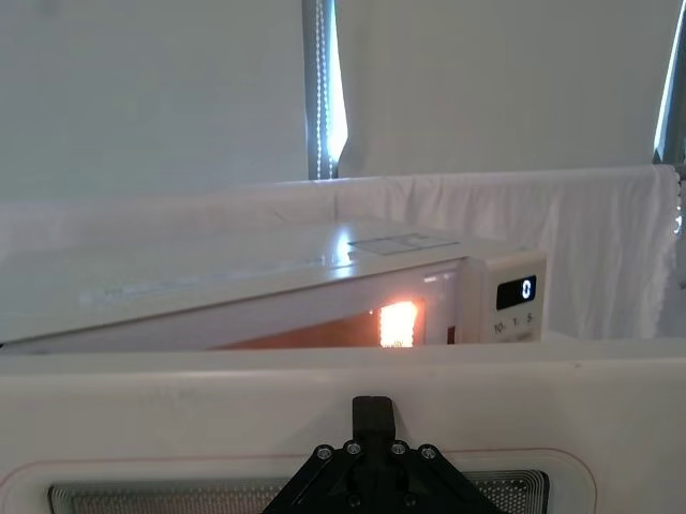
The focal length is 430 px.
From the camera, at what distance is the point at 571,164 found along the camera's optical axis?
1.14 m

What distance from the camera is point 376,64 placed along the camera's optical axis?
2.804ft

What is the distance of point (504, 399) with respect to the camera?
0.17 m

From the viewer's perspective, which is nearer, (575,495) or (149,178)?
(575,495)

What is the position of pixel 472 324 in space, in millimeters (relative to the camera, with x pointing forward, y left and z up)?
(356, -105, -57)

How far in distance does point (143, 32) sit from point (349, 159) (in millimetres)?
418

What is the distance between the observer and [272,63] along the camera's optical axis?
772 mm

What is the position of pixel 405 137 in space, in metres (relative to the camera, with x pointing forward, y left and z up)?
(0.918, -0.128, 0.259)

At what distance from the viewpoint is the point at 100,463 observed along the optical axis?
16.8 cm

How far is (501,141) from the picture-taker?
1.02 meters

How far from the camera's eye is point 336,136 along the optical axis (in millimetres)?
850

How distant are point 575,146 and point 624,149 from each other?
0.21 metres

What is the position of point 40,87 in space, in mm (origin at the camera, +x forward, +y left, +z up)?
(622, 453, 252)

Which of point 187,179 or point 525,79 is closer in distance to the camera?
point 187,179

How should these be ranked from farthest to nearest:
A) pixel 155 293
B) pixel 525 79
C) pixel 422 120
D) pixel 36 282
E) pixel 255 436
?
pixel 525 79
pixel 422 120
pixel 36 282
pixel 155 293
pixel 255 436

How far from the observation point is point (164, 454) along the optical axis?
0.17m

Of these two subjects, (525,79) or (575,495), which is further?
(525,79)

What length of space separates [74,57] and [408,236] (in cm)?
58.0

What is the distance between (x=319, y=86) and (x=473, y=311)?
2.022ft

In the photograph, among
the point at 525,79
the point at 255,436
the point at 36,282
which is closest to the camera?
the point at 255,436

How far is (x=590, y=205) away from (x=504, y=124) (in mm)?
271

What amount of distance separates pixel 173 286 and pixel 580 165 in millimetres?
1180

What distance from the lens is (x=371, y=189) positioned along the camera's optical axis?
0.65m
